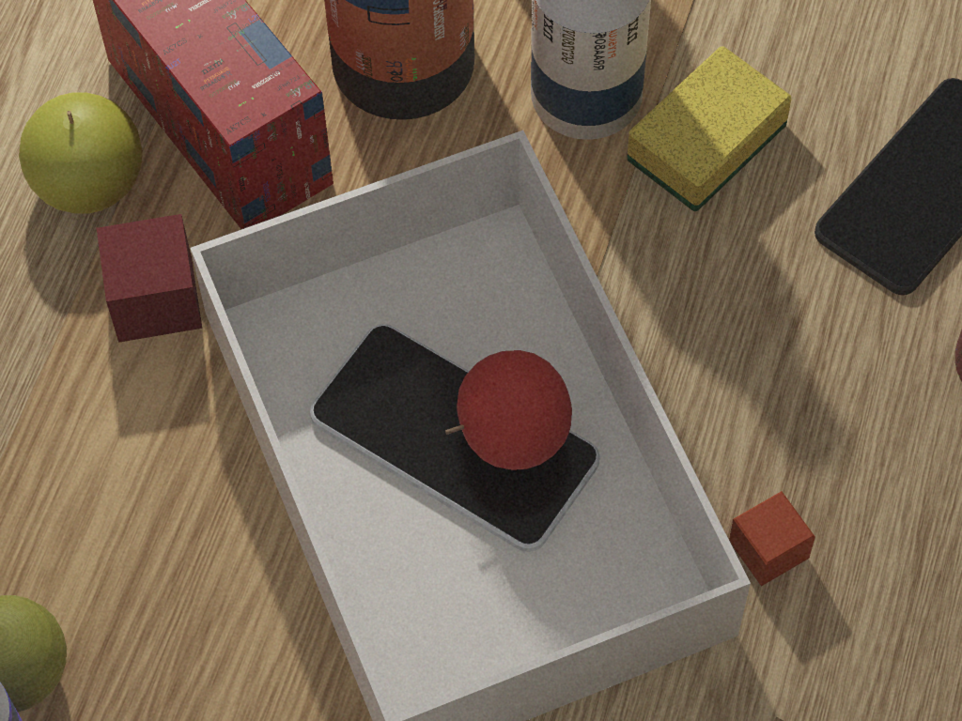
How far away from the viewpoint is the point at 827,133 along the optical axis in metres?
1.451

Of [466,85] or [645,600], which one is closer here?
[645,600]

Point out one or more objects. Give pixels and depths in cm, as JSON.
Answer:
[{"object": "block", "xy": [148, 278], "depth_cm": 135.1}]

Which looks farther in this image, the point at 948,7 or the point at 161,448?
the point at 948,7

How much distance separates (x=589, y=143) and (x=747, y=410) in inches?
7.84

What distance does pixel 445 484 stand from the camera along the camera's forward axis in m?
1.331

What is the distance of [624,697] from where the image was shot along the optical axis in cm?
128.7

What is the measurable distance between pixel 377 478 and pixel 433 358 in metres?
0.078

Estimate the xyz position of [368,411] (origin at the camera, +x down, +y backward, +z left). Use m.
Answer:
(0.029, -1.353, 0.063)

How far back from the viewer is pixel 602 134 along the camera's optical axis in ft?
4.745

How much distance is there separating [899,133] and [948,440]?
0.659ft

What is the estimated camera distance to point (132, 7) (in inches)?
54.18

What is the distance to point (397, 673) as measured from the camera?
50.76 inches

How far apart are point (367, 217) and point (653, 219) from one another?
0.576ft

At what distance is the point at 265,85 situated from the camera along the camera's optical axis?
1.350m

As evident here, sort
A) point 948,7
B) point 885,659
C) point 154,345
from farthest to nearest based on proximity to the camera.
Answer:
point 948,7, point 154,345, point 885,659

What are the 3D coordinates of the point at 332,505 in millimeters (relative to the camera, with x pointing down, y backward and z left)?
(81, -1335, 83)

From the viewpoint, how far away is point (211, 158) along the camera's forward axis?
1384 mm
